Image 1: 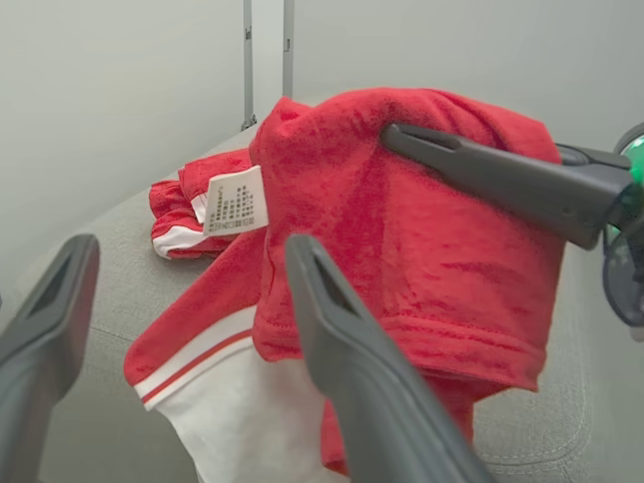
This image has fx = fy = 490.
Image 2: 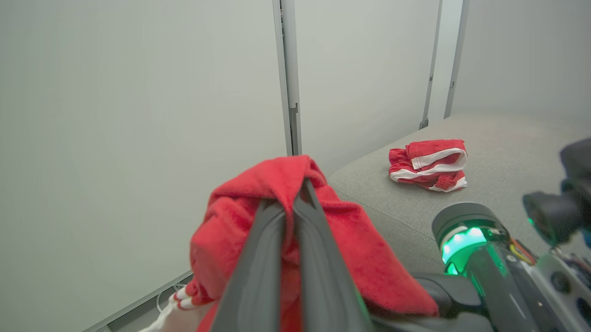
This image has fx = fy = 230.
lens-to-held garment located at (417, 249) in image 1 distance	19.2 centimetres.
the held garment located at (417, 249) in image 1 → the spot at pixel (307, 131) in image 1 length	6.2 centimetres.
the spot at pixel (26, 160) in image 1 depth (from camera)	72.9 centimetres.
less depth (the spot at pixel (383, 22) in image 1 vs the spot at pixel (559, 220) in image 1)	The spot at pixel (559, 220) in image 1.
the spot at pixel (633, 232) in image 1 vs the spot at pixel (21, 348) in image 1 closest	The spot at pixel (21, 348) in image 1.
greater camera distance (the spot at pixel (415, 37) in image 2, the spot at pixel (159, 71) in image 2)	The spot at pixel (415, 37) in image 2.
